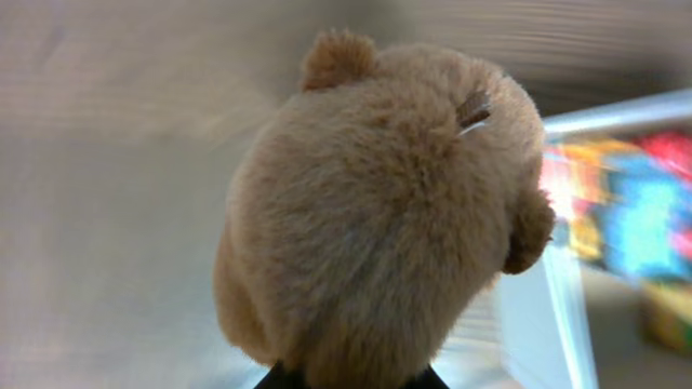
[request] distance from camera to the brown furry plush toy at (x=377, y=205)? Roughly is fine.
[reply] 7 centimetres
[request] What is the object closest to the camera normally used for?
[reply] Playing with or cuddling
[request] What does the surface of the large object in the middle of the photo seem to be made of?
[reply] It seems to be made of soft, fuzzy fabric like fake fur.
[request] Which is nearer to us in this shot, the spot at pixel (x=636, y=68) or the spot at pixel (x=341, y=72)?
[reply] The spot at pixel (x=341, y=72)
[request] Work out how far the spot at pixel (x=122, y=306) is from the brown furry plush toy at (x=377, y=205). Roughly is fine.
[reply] 29 centimetres
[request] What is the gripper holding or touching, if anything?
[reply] A brown plush toy
